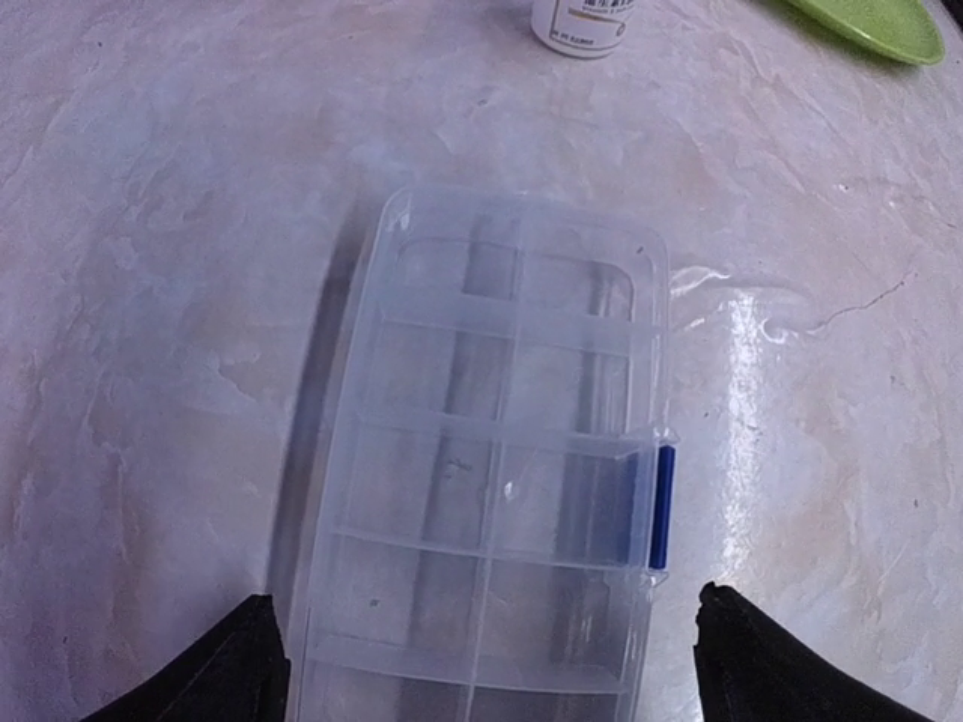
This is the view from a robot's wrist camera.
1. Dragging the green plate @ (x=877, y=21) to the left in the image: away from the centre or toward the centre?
Toward the centre
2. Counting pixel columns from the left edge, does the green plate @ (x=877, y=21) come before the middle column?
No
